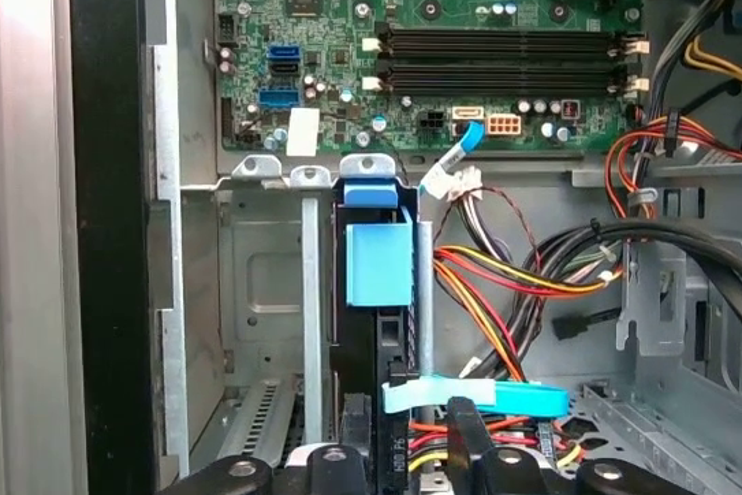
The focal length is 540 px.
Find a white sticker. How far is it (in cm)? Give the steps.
Position in the image: (304, 123)
Edge pixels: (303, 108), (303, 156)
Size in pixels = 156 - 108 = 48 px
Actual size ≈ 2.3 cm
Depth = focal length × actual size / size in pixels = 540 × 2.3 / 48 = 25.9 cm
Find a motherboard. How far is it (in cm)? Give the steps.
Position in the image: (386, 4)
Edge pixels: (217, 15), (640, 15)
Size in pixels = 640 - 217 = 423 px
Actual size ≈ 24.2 cm
Depth = focal length × actual size / size in pixels = 540 × 24.2 / 423 = 30.9 cm
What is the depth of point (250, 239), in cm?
32.3
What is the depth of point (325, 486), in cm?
9.6
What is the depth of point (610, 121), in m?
0.318
